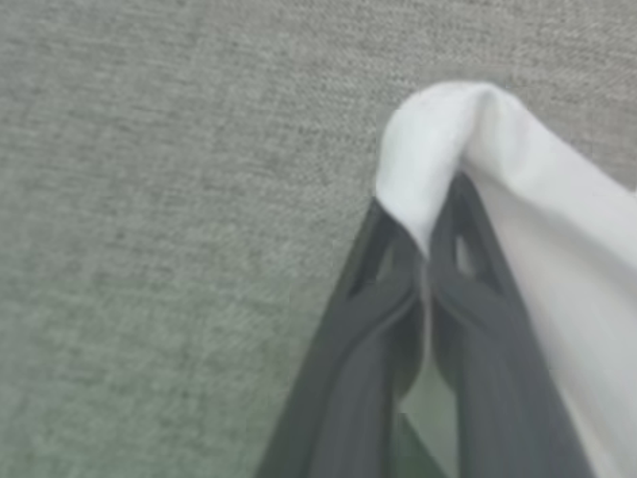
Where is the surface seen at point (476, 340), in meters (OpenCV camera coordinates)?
(0.017, 0.011, 0.072)

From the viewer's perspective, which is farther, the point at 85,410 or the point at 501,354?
the point at 85,410

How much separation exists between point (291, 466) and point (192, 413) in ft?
0.123

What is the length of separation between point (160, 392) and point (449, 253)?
4.6 centimetres

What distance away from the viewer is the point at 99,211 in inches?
4.36

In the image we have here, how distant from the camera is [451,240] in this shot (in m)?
0.085

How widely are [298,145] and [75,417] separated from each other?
4.9cm

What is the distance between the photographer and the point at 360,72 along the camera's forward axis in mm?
116

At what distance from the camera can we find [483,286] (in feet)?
0.253

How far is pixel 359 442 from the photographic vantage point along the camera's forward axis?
0.217 ft

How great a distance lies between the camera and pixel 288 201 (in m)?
0.109

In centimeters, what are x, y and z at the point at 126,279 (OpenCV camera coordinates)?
(-2.7, 0.5, 10.7)

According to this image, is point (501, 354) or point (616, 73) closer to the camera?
point (501, 354)

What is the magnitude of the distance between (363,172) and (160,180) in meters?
0.032

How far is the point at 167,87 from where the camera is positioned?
11.8 centimetres

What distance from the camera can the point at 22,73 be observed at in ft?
0.396

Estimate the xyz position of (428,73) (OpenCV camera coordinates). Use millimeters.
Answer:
(19, -29, 115)

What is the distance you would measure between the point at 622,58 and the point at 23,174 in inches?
4.09

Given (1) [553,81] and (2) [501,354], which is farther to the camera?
(1) [553,81]

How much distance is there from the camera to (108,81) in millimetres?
119
